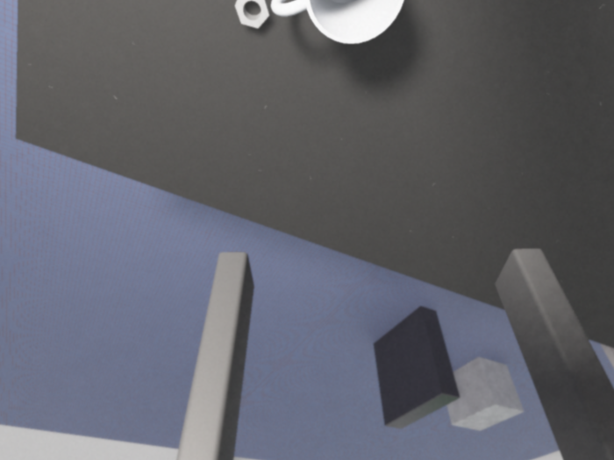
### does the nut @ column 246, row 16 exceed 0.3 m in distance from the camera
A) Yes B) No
A

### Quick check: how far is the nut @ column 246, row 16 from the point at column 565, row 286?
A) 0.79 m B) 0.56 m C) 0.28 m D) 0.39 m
A

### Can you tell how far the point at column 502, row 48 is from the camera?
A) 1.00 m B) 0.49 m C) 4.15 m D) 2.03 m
B

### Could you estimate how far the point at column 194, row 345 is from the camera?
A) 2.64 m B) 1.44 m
A

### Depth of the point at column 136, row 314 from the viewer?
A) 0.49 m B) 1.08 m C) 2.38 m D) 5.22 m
C

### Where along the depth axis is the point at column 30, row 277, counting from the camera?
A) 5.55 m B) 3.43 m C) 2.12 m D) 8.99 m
C

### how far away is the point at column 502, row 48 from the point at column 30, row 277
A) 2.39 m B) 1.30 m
A

